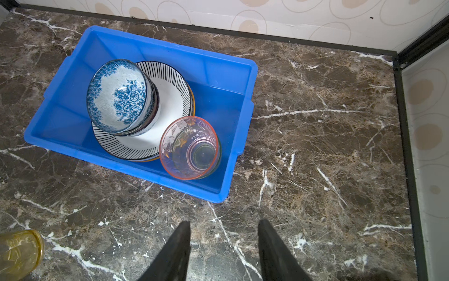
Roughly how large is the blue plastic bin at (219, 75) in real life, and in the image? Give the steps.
True size ≈ 37.5 cm
Edges: (55, 74), (247, 136)
Size in the image = √((247 − 55)² + (136 − 74)²) = 202 px
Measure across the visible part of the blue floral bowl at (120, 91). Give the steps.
True size ≈ 12.0 cm
Edges: (94, 74), (144, 121)
Size in the image = √((144 − 94)² + (121 − 74)²) = 69 px
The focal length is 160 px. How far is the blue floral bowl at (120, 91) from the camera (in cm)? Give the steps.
Distance = focal length × true size ÷ size in the image = 160 × 12.0 ÷ 69 = 27.8 cm
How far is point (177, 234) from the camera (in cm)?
8.0
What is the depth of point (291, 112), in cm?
37.0
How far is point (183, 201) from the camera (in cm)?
32.6
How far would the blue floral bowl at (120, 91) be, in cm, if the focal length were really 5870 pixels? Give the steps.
Distance = focal length × true size ÷ size in the image = 5870 × 12.0 ÷ 69 = 1020.9 cm
